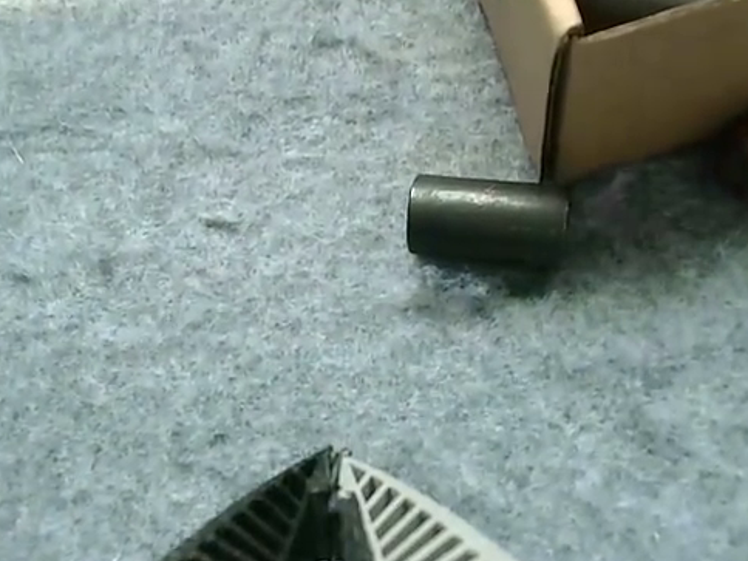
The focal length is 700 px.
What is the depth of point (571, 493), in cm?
14.6
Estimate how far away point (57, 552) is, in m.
0.164
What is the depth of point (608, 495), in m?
0.145
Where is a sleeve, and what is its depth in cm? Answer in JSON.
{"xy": [486, 220], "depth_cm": 14.9}
